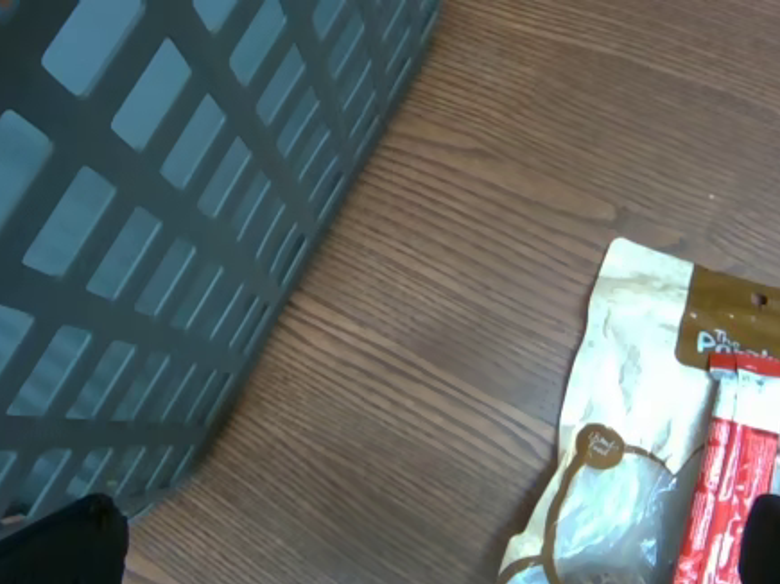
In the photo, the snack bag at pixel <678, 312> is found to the right of the gripper.
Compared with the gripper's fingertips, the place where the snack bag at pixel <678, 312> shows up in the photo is higher.
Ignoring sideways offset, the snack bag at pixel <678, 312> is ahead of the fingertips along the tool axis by 19 centimetres.
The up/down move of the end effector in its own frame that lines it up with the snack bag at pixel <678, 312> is 5 centimetres down.
